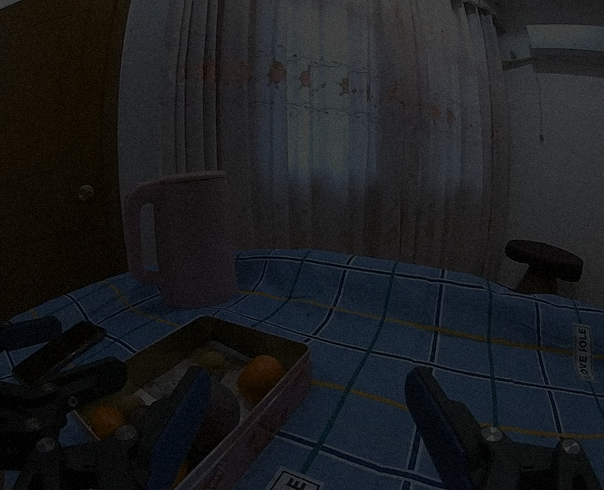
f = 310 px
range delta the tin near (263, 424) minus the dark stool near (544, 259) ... -127.2 centimetres
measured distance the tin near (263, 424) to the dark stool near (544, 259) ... 200.8 centimetres
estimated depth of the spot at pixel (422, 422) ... 8.6 centimetres
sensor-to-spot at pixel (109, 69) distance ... 84.4 centimetres
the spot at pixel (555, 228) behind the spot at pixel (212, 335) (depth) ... 144.0 centimetres
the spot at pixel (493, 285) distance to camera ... 39.7 centimetres
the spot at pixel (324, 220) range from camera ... 137.7 centimetres
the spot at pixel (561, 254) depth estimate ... 153.4 centimetres
